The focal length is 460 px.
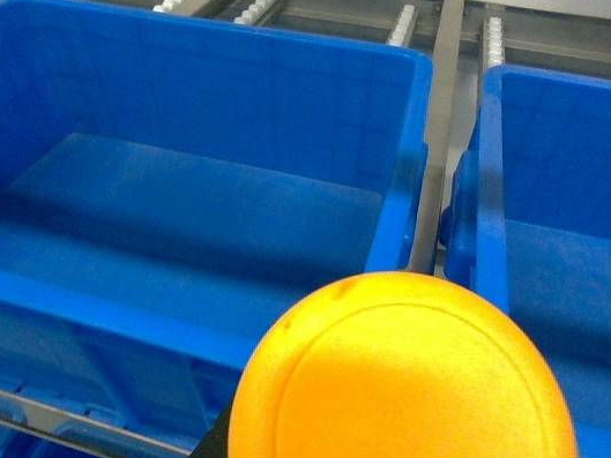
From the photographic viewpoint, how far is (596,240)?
468 millimetres

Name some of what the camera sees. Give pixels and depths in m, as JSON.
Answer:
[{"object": "yellow button", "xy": [401, 402], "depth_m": 0.068}]

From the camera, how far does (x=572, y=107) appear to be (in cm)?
39.1

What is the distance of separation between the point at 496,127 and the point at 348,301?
299mm

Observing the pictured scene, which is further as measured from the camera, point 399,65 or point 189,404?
point 399,65

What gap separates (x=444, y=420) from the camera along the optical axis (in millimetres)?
66

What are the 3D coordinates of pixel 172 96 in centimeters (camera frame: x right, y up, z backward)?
(-13.9, 13.9, -49.2)

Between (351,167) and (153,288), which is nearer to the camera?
(153,288)

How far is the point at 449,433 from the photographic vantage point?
65 millimetres

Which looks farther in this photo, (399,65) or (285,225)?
(285,225)

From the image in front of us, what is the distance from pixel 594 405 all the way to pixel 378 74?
1.068 ft

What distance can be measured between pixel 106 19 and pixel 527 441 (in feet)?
1.654

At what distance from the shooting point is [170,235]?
461 millimetres

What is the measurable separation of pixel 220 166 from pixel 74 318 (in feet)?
1.141

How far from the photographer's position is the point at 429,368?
0.070 m

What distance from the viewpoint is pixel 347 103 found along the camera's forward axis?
43.8 centimetres

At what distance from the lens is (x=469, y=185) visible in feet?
1.010

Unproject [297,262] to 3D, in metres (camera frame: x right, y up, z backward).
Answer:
(-0.008, -0.032, -0.437)
